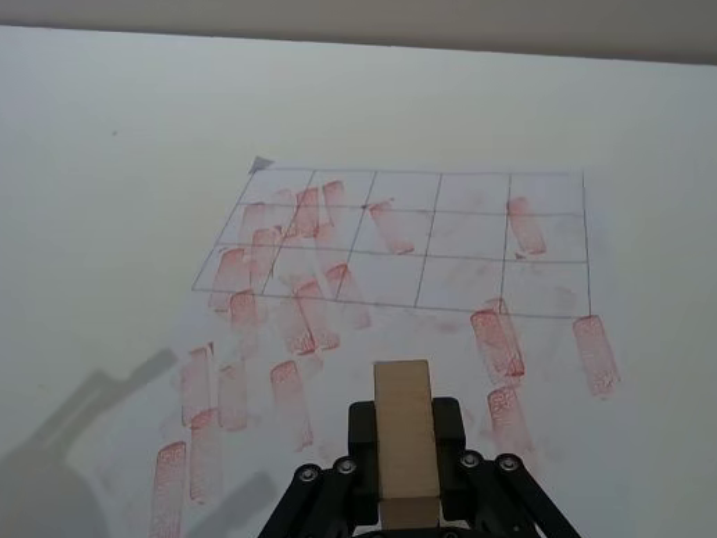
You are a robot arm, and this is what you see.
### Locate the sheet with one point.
[418, 241]

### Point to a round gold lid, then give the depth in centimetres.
I don't see a round gold lid.

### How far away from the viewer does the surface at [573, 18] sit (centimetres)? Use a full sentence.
The distance between the lens and the surface at [573, 18] is 34.1 cm.

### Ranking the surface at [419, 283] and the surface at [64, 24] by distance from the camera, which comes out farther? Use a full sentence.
Comparing how far the surface at [419, 283] and the surface at [64, 24] are from the camera, the farther is the surface at [64, 24].

